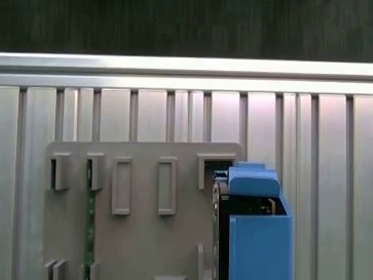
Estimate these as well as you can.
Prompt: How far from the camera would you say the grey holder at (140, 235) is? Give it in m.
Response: Close to 0.428 metres.

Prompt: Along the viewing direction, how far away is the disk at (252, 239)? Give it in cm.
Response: Around 12.3 centimetres.

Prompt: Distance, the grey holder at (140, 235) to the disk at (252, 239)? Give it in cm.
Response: It comes to 32.0 centimetres.

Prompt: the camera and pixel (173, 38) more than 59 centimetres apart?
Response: yes

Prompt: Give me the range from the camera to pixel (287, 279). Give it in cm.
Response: 12.2 centimetres.

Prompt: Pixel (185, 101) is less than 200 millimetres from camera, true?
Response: no

